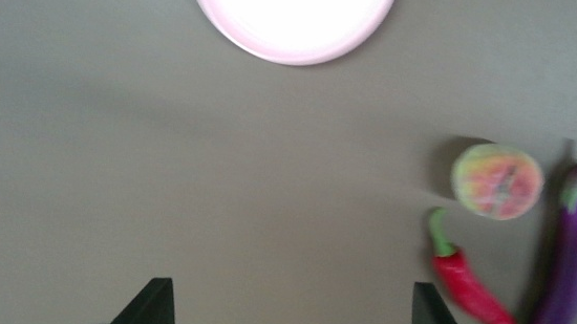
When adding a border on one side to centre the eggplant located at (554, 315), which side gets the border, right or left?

right

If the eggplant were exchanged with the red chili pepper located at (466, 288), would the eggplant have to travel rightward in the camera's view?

no

